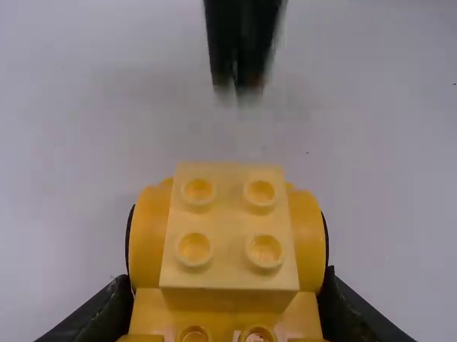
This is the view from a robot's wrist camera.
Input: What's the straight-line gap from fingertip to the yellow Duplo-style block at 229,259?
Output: around 3 cm
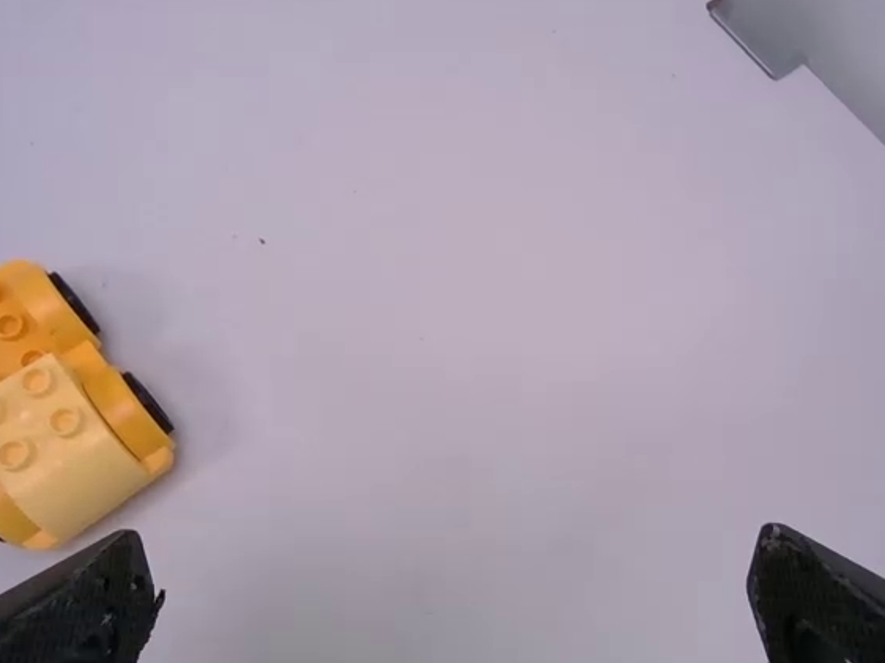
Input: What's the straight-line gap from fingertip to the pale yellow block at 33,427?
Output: around 16 cm
